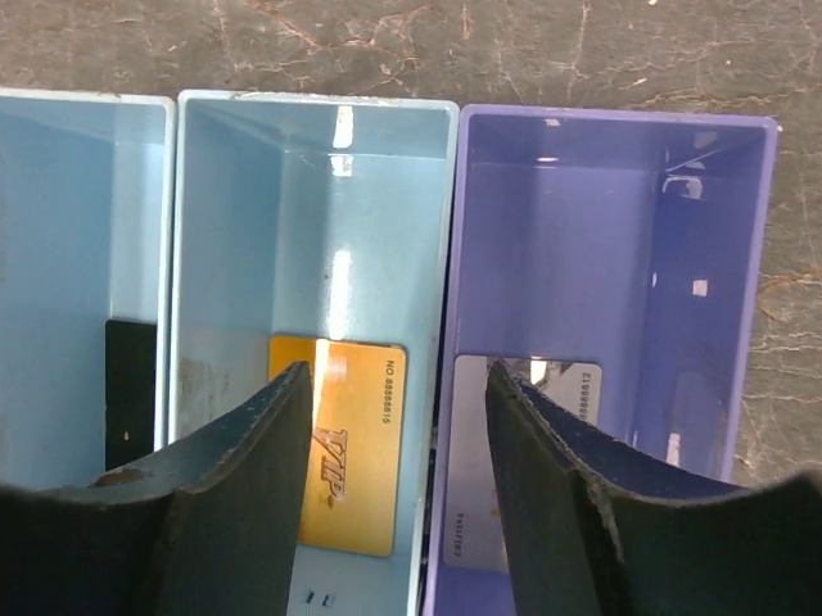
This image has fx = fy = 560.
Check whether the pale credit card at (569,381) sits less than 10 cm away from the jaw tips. yes
